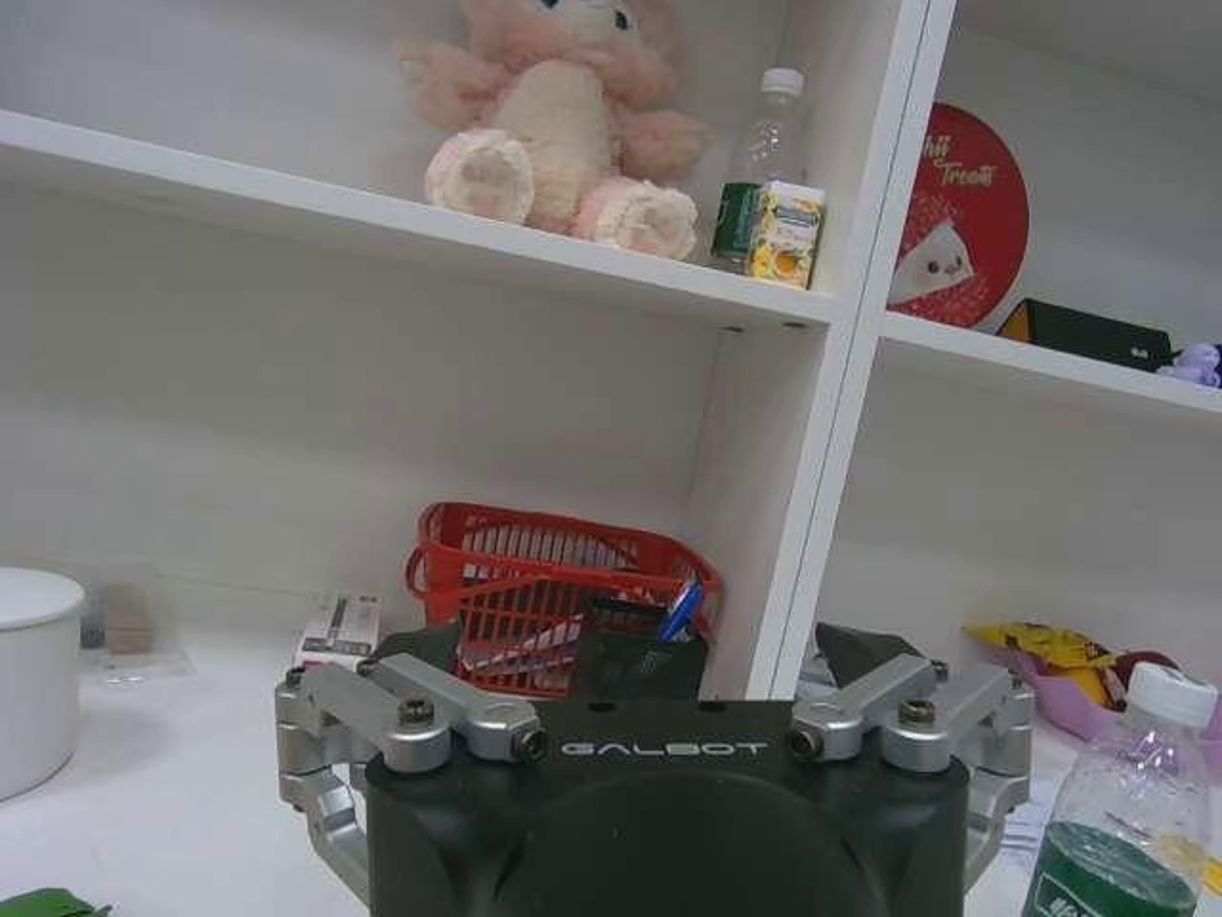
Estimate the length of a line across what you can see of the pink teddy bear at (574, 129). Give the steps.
Real size ≈ 20.3 cm
Edges: (457, 129), (707, 129)
Size in pixels = 707 - 457 = 250 px
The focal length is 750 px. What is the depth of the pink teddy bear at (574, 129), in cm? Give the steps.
Distance = focal length * real size / size in pixels = 750 * 20.3 / 250 = 60.9 cm
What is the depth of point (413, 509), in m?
0.722
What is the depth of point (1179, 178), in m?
0.797
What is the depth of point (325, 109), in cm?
65.7
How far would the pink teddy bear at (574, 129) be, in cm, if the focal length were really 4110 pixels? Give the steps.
Distance = focal length * real size / size in pixels = 4110 * 20.3 / 250 = 333.7 cm
